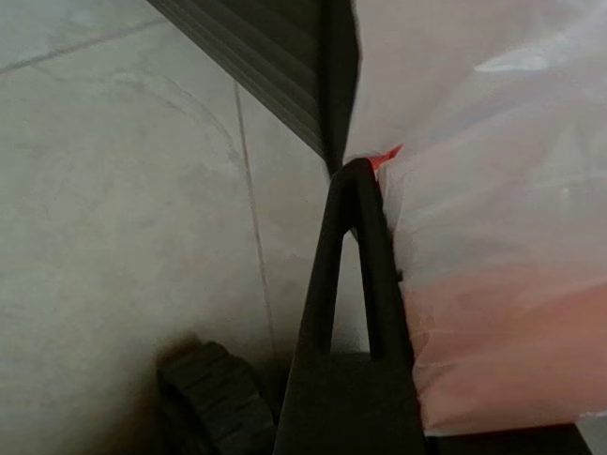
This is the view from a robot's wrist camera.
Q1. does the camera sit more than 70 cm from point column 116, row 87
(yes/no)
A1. No

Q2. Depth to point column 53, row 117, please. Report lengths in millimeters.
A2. 376

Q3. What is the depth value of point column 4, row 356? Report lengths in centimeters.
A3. 44.6

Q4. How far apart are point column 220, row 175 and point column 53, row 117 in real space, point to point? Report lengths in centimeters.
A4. 14.1

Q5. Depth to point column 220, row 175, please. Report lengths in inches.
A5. 19.0

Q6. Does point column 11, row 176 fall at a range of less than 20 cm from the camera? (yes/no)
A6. No

